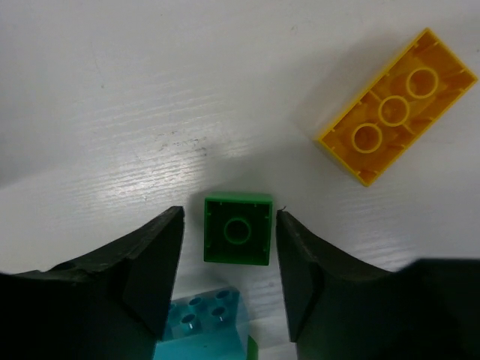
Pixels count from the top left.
Query: In a swap of the orange-yellow three-tube brick @ (x=397, y=106) and the teal brick @ (x=203, y=326), is the orange-yellow three-tube brick @ (x=397, y=106)'s trip across the image toward the left or right?
a) left b) right
Result: a
Query: In image terms, which way, left or right, should the gripper shift to go from the orange-yellow three-tube brick @ (x=397, y=106) over to the teal brick @ (x=203, y=326)?
a) right b) left
Result: b
